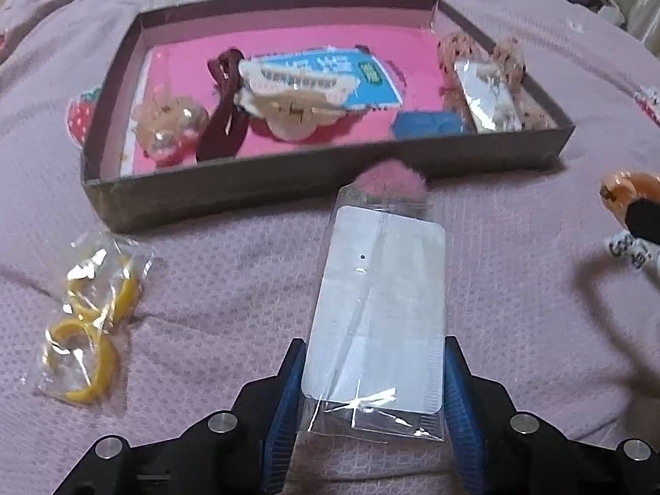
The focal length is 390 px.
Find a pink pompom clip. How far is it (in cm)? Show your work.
Pixel: (394, 180)
Endpoints: (360, 175), (424, 182)
Apparent size = sqrt((424 - 360)^2 + (182 - 175)^2) = 64 px
Real size: about 3.3 cm
Depth = focal length * real size / apparent size = 390 * 3.3 / 64 = 20.1 cm
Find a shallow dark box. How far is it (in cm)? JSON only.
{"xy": [309, 173], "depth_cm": 19.0}
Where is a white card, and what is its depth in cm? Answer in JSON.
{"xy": [382, 322], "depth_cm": 11.4}
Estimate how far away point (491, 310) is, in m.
0.191
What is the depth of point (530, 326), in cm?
18.9
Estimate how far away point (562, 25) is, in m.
0.475
